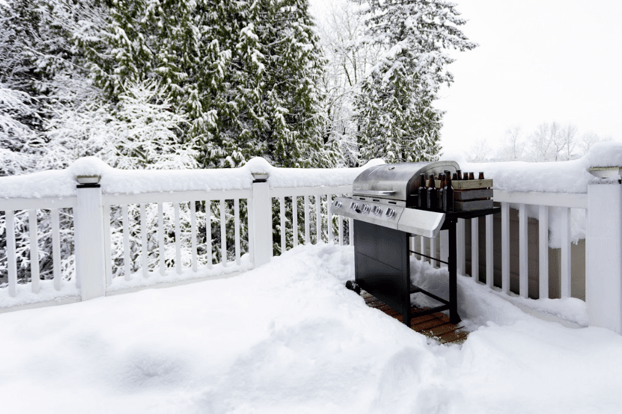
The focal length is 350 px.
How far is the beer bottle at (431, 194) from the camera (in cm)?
229.3
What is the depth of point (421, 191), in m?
2.350
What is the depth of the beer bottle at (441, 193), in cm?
227.0
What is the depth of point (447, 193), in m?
2.230
